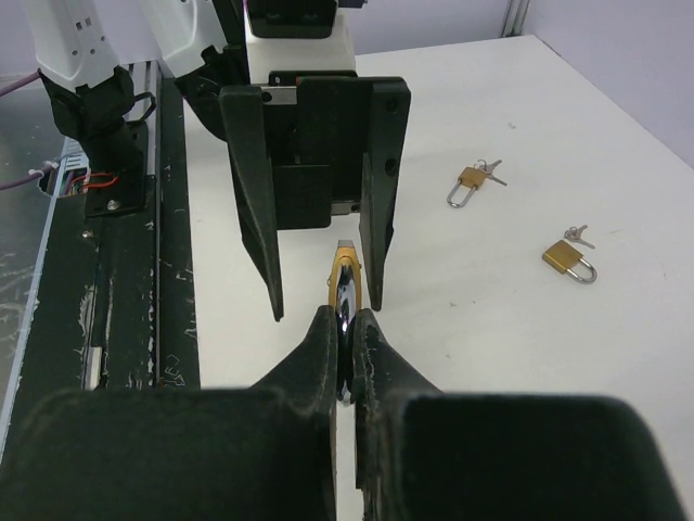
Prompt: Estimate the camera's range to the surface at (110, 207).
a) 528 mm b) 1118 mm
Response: a

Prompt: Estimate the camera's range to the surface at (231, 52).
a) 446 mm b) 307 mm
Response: b

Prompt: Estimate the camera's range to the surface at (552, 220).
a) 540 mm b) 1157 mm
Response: a

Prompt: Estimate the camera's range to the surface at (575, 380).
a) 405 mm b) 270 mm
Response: a

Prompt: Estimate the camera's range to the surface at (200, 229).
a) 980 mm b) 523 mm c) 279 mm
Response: b

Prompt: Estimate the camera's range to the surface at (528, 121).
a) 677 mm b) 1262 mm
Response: a

